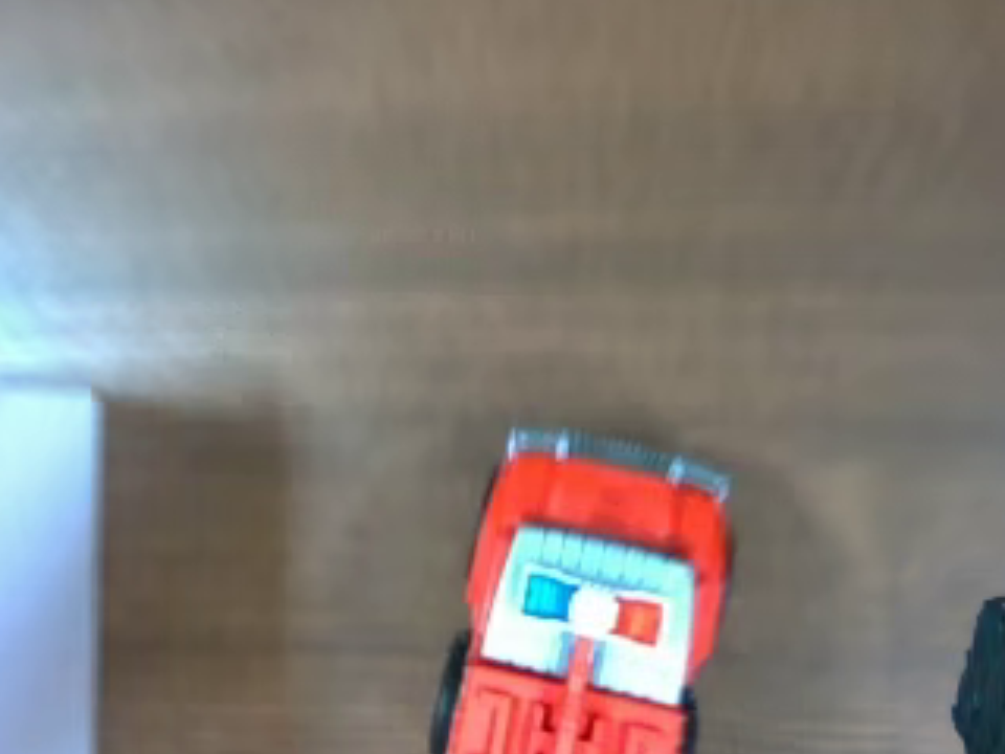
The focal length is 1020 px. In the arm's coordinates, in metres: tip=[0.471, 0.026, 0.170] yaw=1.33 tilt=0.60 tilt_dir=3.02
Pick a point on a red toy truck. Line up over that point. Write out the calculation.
Red toy truck: pixel (601, 551)
Where the gripper would land: (534, 520)
Offset right in the picture ≈ 0.014 m
Offset up in the picture ≈ -0.006 m
Picture right, in the arm's axes = (cos(yaw), sin(yaw)) = (cos(1.33), sin(1.33)) = (0.238, 0.971)
Picture up, in the arm's axes = (-sin(yaw), cos(yaw)) = (-0.971, 0.238)
Move = offset right × picture right + offset up × picture up = 0.014 × (0.238, 0.971) + (-0.006) × (-0.971, 0.238) = (0.009, 0.012) m
New position = tip + move = (0.471, 0.026) + (0.009, 0.012) = (0.480, 0.038) m
Distance to move = √(0.009² + 0.012²) = 0.015 m
Lined up already (within 0.02 m)? 0.015 < 0.02, so yes
